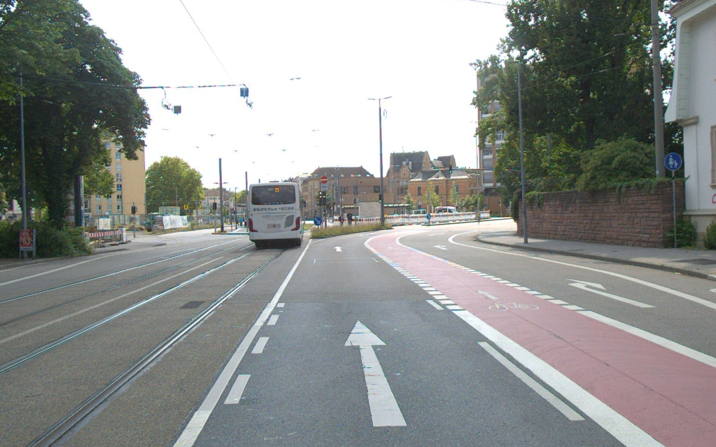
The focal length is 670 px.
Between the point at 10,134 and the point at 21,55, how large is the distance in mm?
7675

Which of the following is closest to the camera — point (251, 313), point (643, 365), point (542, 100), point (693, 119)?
point (643, 365)

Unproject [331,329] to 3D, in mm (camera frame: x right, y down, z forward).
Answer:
(-354, 1350, 9016)

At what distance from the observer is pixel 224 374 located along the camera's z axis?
6598mm

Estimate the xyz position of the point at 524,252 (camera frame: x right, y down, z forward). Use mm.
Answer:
(6396, 1074, 25585)

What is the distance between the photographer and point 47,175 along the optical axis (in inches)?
1332

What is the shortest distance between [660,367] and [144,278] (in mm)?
15294

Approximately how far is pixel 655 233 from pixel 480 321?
17559 mm

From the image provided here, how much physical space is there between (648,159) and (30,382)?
2607 centimetres

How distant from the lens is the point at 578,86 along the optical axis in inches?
1439

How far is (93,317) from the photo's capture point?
11115 millimetres

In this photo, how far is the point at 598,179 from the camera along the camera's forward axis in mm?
28928

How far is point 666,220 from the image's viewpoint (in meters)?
23.7

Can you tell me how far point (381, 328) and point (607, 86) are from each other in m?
29.9

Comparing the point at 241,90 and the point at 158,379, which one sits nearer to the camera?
the point at 158,379

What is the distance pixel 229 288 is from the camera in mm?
14967

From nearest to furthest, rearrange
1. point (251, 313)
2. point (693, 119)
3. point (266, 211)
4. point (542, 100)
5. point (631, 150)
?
1. point (251, 313)
2. point (693, 119)
3. point (631, 150)
4. point (266, 211)
5. point (542, 100)

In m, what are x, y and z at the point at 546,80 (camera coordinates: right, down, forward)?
(10.64, -7.71, 37.48)

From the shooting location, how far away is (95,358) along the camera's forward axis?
770 centimetres

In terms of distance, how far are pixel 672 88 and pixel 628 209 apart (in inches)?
199

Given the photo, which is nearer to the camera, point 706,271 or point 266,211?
point 706,271

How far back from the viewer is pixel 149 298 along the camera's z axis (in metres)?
13.7

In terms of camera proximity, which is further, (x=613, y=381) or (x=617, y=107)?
(x=617, y=107)
